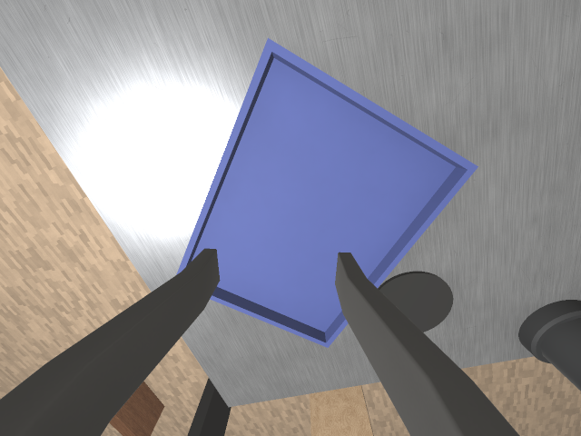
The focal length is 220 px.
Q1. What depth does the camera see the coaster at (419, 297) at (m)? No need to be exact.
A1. 0.27m.

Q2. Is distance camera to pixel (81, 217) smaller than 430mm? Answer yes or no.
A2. No.

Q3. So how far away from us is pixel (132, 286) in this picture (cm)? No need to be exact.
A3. 115cm.

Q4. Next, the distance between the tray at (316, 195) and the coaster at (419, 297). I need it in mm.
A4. 183mm.

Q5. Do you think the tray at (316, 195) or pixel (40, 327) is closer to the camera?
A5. The tray at (316, 195).

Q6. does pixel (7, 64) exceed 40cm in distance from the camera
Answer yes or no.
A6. No.

